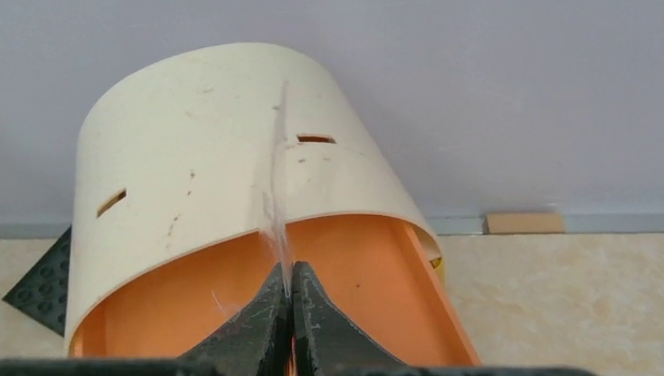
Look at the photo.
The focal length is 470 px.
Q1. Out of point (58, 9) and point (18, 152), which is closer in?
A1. Point (58, 9).

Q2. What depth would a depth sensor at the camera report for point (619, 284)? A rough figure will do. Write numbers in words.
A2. Forty-four centimetres.

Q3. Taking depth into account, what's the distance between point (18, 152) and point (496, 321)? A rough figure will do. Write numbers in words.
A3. Fifty-one centimetres.

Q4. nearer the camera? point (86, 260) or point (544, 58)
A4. Point (86, 260).

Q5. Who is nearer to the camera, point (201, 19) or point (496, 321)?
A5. Point (201, 19).

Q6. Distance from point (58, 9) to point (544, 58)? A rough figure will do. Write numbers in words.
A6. Thirty-eight centimetres.

